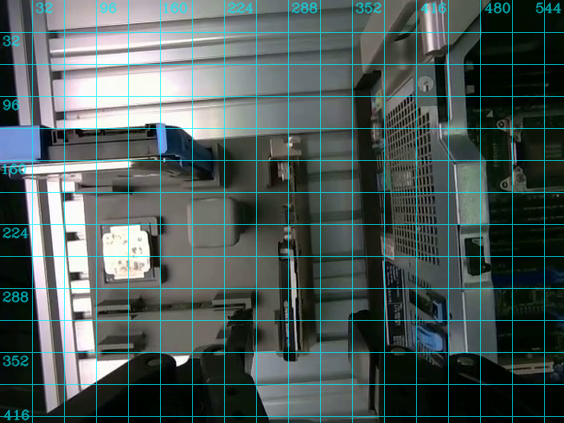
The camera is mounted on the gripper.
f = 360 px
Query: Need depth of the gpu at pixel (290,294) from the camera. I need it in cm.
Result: 28 centimetres
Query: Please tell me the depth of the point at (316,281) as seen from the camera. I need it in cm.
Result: 36 centimetres
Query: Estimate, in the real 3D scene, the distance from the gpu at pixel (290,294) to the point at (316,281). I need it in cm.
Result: 9 centimetres
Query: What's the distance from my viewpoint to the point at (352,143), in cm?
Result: 35 centimetres
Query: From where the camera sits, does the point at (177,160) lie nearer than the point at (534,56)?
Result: yes
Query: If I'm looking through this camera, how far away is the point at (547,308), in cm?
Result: 34 centimetres
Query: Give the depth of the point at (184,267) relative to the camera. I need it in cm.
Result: 35 centimetres
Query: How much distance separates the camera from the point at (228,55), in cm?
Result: 35 centimetres
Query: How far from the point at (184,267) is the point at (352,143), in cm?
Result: 20 centimetres
